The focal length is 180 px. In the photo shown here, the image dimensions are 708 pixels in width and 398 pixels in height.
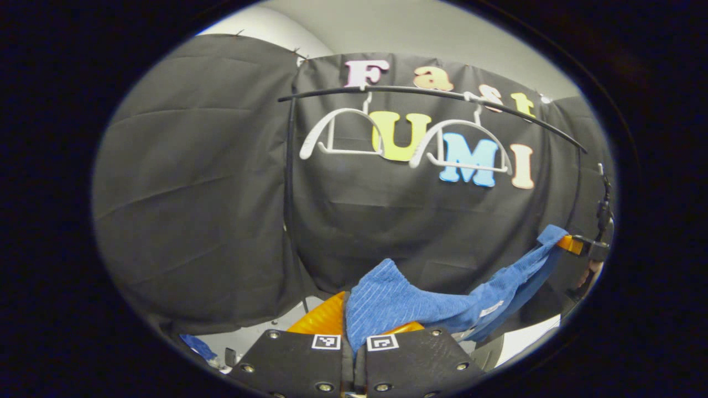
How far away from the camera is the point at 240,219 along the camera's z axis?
2.492ft

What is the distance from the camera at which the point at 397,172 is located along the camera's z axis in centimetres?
86.8

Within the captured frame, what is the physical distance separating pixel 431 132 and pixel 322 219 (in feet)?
2.819

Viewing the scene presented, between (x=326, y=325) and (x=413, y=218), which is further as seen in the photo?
(x=413, y=218)

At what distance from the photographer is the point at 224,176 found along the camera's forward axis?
668 millimetres

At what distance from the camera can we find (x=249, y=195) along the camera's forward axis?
800mm

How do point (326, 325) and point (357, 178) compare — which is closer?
point (326, 325)

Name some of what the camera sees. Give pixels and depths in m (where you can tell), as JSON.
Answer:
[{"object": "black rail", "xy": [432, 93], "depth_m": 0.286}, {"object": "blue ribbed garment", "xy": [404, 304]}]

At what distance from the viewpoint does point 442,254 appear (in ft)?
2.792

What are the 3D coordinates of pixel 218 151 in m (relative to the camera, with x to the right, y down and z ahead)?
(-0.637, -0.269, 0.615)

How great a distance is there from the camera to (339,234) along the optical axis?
3.223ft

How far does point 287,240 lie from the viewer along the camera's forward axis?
1.066 meters

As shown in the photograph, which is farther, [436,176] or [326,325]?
[436,176]

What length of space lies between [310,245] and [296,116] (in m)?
0.941

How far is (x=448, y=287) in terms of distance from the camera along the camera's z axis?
85.9cm

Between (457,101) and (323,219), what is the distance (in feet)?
3.676

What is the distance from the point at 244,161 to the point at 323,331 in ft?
3.041

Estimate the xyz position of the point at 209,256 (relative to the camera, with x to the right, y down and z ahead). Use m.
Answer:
(-0.706, 0.303, 0.604)
